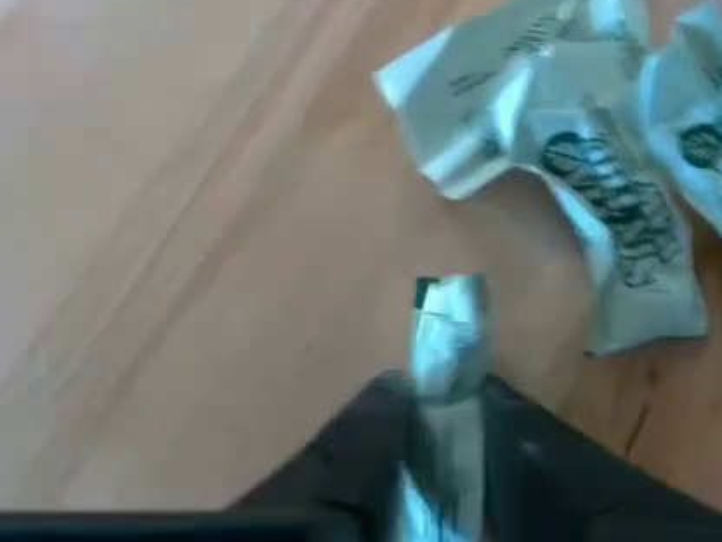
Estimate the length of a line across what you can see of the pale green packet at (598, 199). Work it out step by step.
Actual span ≈ 5.9 cm
Edges: (546, 49), (648, 341)
Apparent span = sqrt((648 - 546)^2 + (341 - 49)^2) = 309 px
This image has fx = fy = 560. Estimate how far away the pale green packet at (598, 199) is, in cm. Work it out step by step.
Distance = focal length * actual span / apparent span = 560 * 5.9 / 309 = 10.7 cm
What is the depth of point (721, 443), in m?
0.109
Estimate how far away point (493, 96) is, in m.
0.109
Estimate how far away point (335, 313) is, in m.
0.111
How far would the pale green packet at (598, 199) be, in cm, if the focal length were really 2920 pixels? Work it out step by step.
Distance = focal length * actual span / apparent span = 2920 * 5.9 / 309 = 55.8 cm
